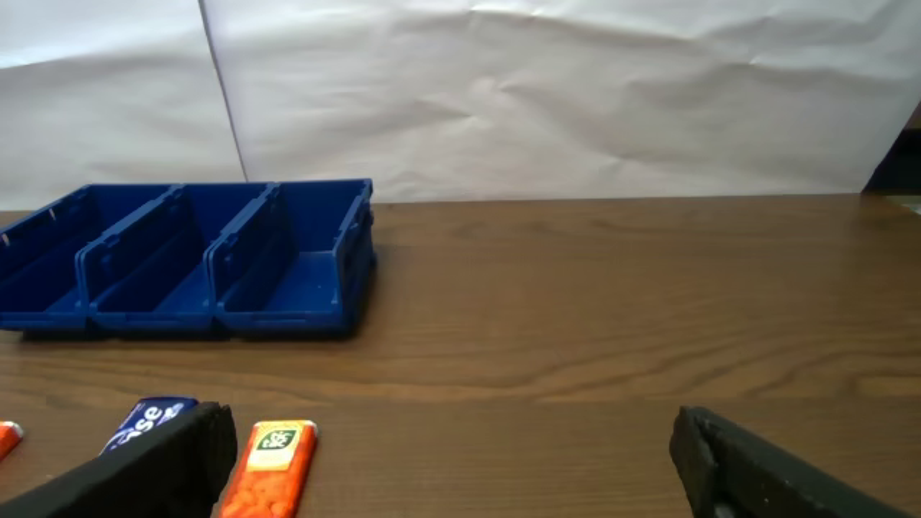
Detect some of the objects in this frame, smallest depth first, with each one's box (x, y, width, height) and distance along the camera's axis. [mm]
orange snack package: [220, 420, 98, 98]; 254 mm
dark blue package: [101, 396, 98, 59]; 284 mm
blue plastic bin: [0, 184, 170, 146]; 405 mm
blue plastic bin: [78, 183, 191, 148]; 409 mm
blue plastic bin: [209, 180, 167, 152]; 490 mm

